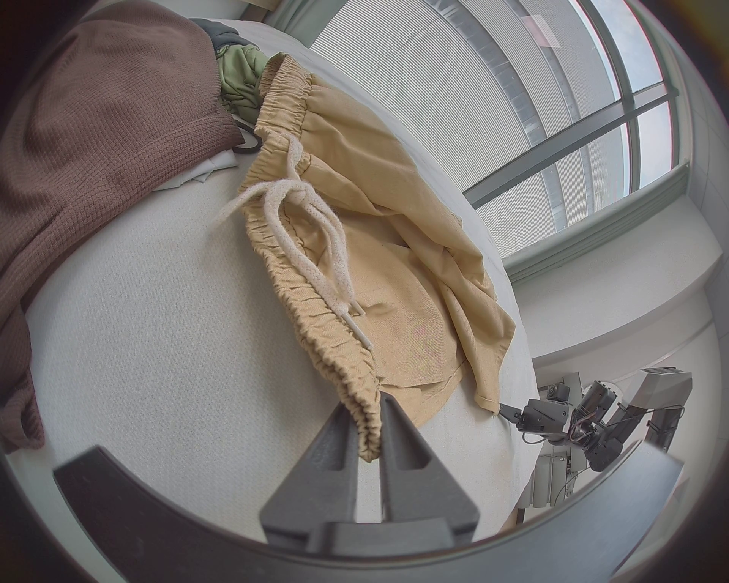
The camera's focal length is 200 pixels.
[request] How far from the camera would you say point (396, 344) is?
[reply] 0.140 m
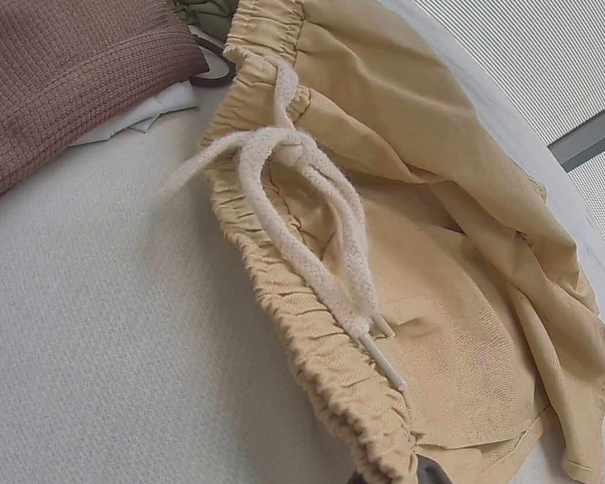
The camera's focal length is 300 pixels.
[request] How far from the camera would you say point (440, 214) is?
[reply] 0.169 m
